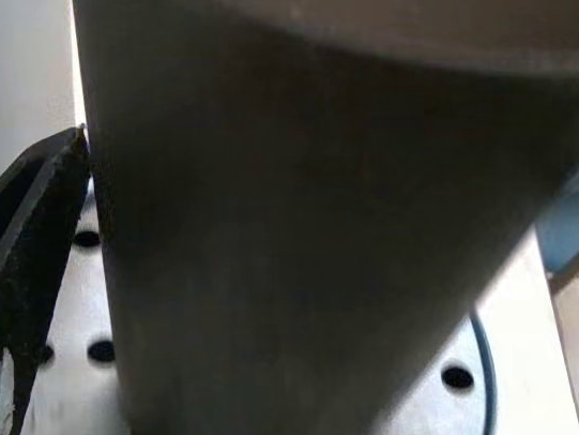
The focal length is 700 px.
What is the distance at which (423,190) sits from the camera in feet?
0.235

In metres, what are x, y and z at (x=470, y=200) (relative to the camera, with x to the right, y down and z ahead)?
(0.019, -0.002, 0.075)

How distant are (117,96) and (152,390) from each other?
6.4cm

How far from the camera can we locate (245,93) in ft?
0.214

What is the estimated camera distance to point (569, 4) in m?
0.102

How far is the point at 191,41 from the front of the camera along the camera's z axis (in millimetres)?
64

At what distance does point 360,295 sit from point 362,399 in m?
0.034

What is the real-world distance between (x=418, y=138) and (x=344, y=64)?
0.011 metres

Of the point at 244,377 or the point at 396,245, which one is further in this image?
the point at 244,377

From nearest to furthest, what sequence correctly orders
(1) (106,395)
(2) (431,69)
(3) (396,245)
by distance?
(2) (431,69) < (3) (396,245) < (1) (106,395)

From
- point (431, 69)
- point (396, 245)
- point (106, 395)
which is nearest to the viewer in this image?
point (431, 69)

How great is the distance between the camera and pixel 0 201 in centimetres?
10.4

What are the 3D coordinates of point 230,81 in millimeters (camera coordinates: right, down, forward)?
(-5, -13, 65)

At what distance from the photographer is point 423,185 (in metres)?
0.071

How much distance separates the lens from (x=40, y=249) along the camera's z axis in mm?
104

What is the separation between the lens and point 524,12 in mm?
109

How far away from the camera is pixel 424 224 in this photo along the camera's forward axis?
77mm

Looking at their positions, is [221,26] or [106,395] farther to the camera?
[106,395]

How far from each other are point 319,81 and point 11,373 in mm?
60

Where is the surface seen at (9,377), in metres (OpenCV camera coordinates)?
(-0.037, 0.021, 0.092)

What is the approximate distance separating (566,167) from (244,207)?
3.7cm

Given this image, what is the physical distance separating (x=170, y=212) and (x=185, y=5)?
0.030 m

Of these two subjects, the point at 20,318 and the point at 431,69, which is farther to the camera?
the point at 20,318
